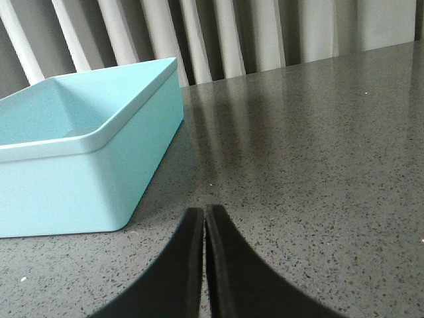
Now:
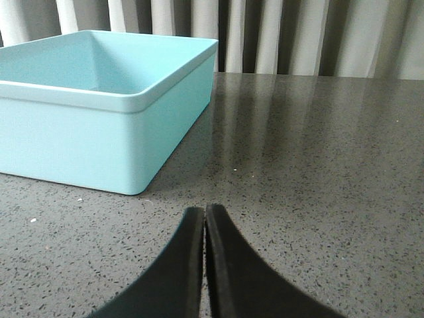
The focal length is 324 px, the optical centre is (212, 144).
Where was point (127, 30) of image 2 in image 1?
[92, 67]
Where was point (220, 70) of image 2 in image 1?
[191, 84]
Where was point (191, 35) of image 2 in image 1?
[154, 56]
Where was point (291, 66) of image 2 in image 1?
[257, 63]
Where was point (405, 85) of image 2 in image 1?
[370, 56]
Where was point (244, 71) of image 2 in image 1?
[214, 79]
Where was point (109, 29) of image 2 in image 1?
[75, 70]
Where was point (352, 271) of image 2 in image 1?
[338, 254]
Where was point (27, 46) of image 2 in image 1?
out of view
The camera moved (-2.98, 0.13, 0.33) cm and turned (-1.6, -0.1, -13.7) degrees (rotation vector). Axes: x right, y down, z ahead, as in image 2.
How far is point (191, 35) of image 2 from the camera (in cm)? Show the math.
In image 1: (154, 56)
Lens distortion: small
Corrected for the turn = (154, 56) rotated by (1.6, 0.1, 13.7) degrees = (178, 35)
Parallax in x = 178 − 191 = -13 px
Pixels from centre = 178 − 212 = -34 px
Depth = (focal length × move right − pixels from centre × move ahead) ÷ parallax = (324 × (-2.98) − (-34) × 0.33) ÷ (-13) = (-965.52 − (-11.22)) ÷ (-13) = -954.3 ÷ (-13) = 73.4 cm
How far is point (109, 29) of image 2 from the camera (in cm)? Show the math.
In image 1: (75, 70)
Lens distortion: small
Corrected for the turn = (75, 70) rotated by (1.6, 0.1, 13.7) degrees = (97, 30)
Parallax in x = 97 − 109 = -12 px
Pixels from centre = 97 − 212 = -115 px
Depth = (focal length × move right − pixels from centre × move ahead) ÷ parallax = (324 × (-2.98) − (-115) × 0.33) ÷ (-12) = (-965.52 − (-37.95)) ÷ (-12) = -927.57 ÷ (-12) = 77.3 cm
